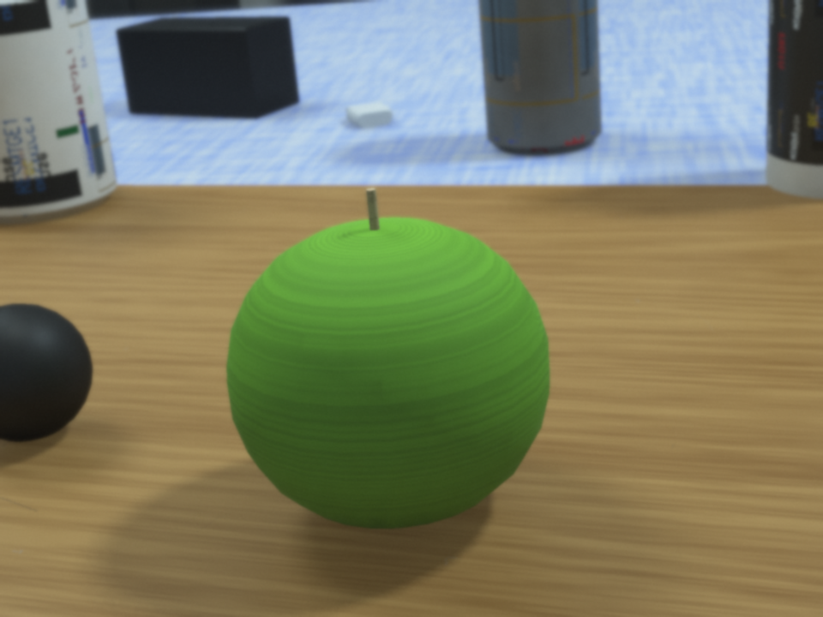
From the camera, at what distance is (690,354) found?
410 mm

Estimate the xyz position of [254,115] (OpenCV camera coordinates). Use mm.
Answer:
(-105, -129, 834)

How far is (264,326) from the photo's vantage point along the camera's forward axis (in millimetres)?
296

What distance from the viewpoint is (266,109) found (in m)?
0.841

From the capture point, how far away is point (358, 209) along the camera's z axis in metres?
0.604

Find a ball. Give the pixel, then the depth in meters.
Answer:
(40, 372), 0.369 meters

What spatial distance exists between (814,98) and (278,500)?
32.5 cm

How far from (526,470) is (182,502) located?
0.313ft

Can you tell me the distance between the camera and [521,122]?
0.670 meters

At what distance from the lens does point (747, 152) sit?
0.651 m

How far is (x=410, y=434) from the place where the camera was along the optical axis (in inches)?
11.17

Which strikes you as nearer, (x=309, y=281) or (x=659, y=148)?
(x=309, y=281)

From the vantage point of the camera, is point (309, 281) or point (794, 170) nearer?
point (309, 281)

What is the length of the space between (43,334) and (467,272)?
0.146 metres

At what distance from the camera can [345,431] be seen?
28.4cm

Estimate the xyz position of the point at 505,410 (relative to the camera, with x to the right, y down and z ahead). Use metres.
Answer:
(0.022, 0.024, 0.293)

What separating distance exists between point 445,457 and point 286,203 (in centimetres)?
35.5

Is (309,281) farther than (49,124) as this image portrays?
No
